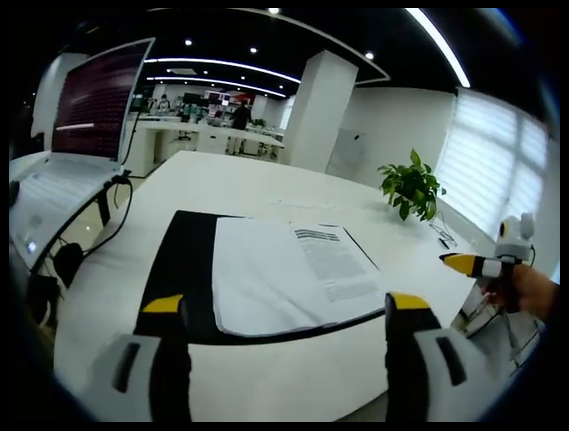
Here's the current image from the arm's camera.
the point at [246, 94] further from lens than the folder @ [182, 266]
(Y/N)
Y
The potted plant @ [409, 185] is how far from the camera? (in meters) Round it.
approximately 0.8 m
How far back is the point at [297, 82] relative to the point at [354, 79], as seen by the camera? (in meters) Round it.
approximately 1.8 m
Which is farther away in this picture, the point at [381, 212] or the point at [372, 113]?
the point at [372, 113]
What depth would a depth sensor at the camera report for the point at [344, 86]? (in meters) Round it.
approximately 2.4 m
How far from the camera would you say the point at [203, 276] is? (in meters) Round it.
approximately 0.3 m
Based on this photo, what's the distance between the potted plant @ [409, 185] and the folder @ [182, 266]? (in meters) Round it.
approximately 1.0 m
